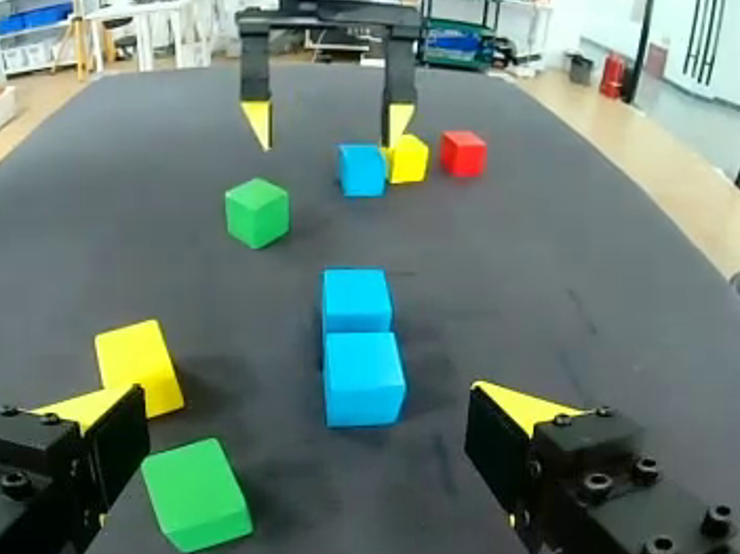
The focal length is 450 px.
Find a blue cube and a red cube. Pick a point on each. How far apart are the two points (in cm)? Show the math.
Blue cube: at (363, 373), depth ~ 16.9 cm
Red cube: at (462, 148), depth ~ 36.0 cm
Gap across the image ~ 16.3 cm
Depth gap = 36.0 - 16.9 = 19.1 cm
Distance = sqrt(gap across the image**2 + depth gap**2) = sqrt(16.3**2 + 19.1**2) = 25.1 cm
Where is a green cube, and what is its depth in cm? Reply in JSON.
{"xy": [195, 491], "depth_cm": 12.3}
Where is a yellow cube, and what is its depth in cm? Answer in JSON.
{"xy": [133, 359], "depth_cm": 16.5}
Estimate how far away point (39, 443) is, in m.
0.058
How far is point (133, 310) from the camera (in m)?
0.230
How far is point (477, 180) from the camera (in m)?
0.371
